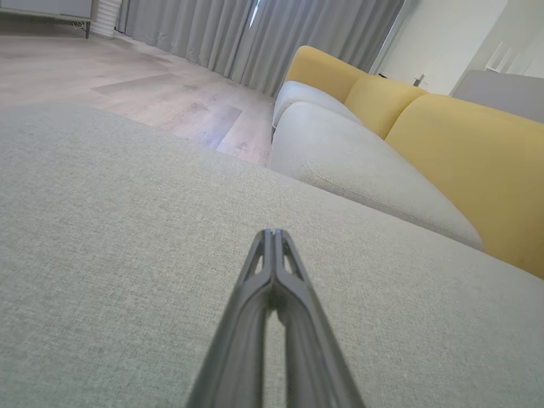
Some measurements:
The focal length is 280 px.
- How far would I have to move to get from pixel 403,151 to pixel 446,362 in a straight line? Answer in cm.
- About 136.2 centimetres.
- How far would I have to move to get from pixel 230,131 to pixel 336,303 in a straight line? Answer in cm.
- About 163.9 centimetres.
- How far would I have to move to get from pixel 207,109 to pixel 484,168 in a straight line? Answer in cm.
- About 162.6 centimetres.
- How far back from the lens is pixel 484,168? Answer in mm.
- About 891 millimetres.
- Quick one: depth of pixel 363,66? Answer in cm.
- About 329.7 centimetres.
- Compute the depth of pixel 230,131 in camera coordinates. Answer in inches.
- About 68.5 inches.
